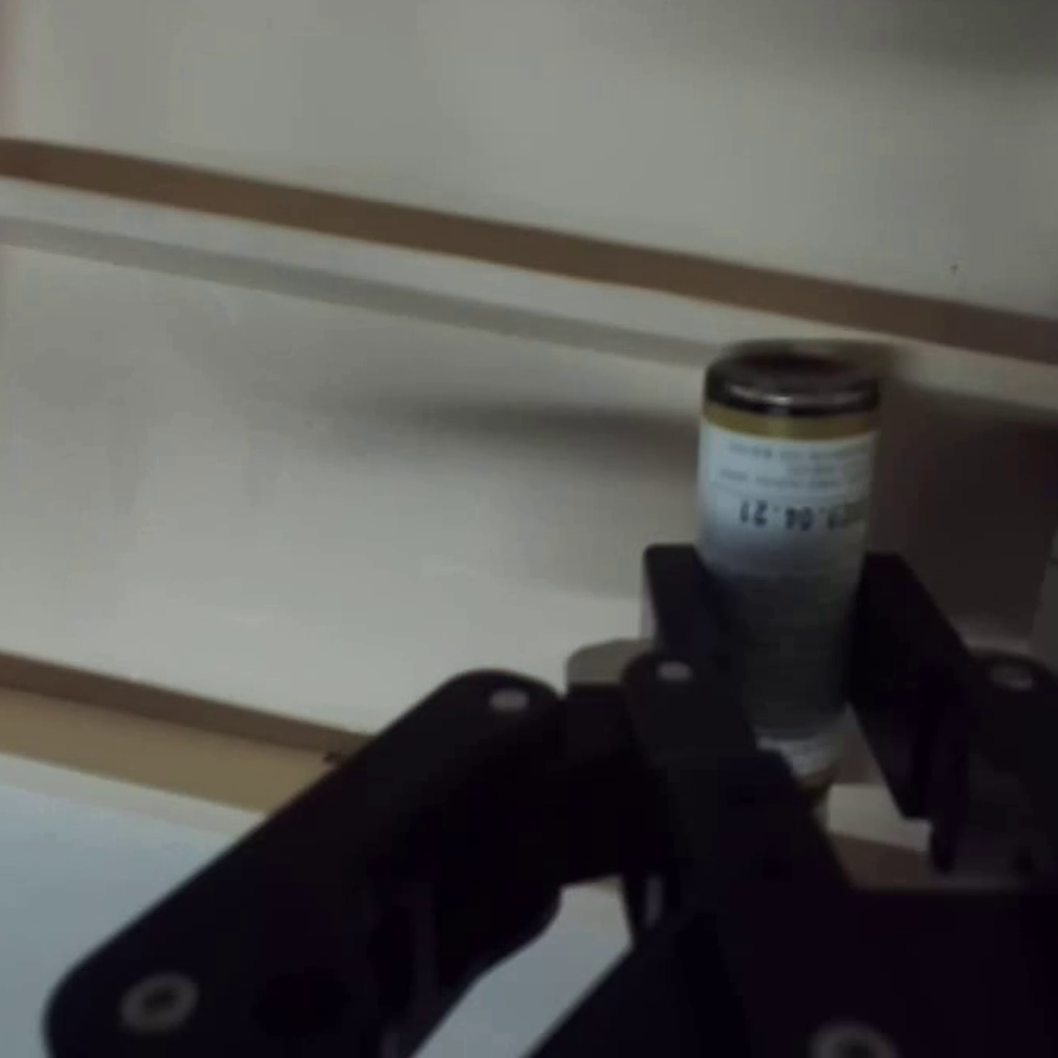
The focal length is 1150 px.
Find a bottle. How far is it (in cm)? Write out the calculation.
Pixel: (792, 496)
Opposite edges: (698, 555), (859, 571)
Apparent size = √((859 - 698)² + (571 - 555)²) = 162 px
True size ≈ 2.2 cm
Distance = focal length × true size / apparent size = 1150 × 2.2 / 162 = 15.6 cm
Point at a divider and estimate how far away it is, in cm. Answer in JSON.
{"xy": [270, 250], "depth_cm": 17.6}
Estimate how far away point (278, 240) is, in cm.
17.5
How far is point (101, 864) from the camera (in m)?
0.220
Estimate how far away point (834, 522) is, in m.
0.155
